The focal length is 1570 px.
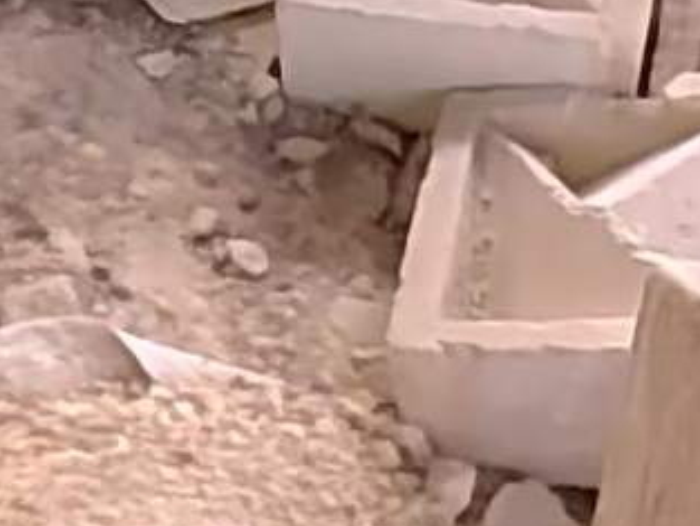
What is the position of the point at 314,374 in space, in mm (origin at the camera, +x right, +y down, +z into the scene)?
(-18, 57, 796)

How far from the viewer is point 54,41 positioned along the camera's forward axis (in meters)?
0.930

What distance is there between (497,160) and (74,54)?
0.267 m

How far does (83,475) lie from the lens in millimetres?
706

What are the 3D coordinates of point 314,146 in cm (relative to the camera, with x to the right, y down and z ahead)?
(-2.1, -6.7, 90.1)

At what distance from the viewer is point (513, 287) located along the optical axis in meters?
0.778

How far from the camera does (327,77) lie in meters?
0.879

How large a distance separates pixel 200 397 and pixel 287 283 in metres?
0.101

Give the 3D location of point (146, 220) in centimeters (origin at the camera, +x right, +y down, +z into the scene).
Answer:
(-11.2, -2.3, 85.8)

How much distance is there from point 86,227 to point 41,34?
0.153 meters

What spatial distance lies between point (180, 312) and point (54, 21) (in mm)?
240

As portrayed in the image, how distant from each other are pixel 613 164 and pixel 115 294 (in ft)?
0.895

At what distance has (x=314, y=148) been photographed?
0.900 meters

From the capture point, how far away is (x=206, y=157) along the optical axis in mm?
889

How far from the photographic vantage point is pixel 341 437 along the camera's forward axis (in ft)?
2.494

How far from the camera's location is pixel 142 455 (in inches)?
28.38

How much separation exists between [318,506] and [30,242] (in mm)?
230

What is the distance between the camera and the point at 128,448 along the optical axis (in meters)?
0.722
